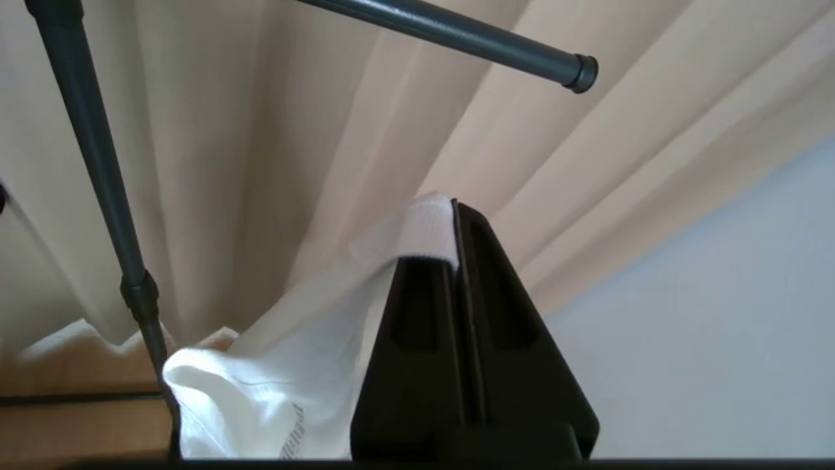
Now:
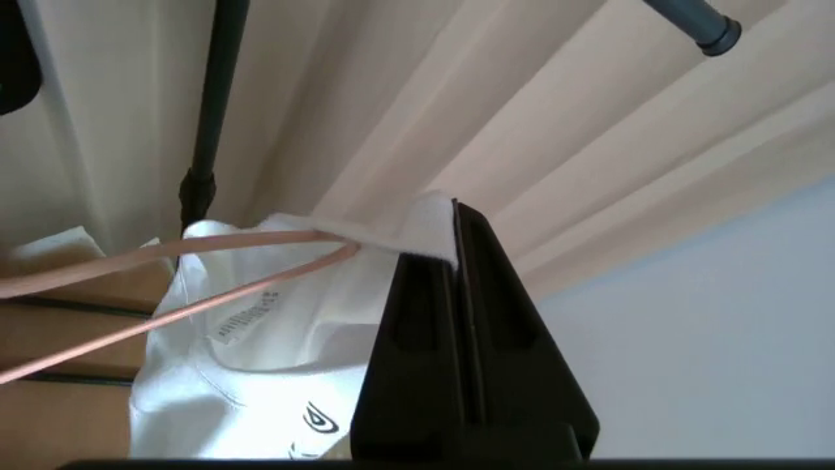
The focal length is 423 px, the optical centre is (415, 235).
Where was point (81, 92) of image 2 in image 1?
[42, 203]
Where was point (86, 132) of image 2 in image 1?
[58, 236]
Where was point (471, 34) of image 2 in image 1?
[391, 85]
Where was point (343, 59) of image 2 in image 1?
[277, 129]
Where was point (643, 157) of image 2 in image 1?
[606, 163]
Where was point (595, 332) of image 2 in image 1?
[605, 341]
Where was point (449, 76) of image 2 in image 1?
[383, 126]
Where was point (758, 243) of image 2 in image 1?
[749, 227]
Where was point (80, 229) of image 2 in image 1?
[81, 322]
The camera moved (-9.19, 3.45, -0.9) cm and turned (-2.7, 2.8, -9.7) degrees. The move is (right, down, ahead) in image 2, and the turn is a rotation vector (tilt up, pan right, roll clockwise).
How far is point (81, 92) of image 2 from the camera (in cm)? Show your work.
Match in image 1: (42, 203)
Lens distortion: too large to triangulate
Depth ≈ 60.9 cm
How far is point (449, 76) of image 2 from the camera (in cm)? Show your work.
Match in image 1: (383, 126)
Lens distortion: small
With the camera's turn undone = (383, 126) rotated by (2.7, -2.8, 9.7) degrees = (383, 98)
Shift in x = 383 - 449 = -66 px
Pixels from centre = 383 - 415 = -32 px
Depth = (focal length · move right - pixels from centre · move ahead) / shift = (423 · (-9.19) - (-32) · (-0.9)) / (-66) = (-3887.37 - 28.8) / (-66) = -3916.17 / (-66) = 59.3 cm
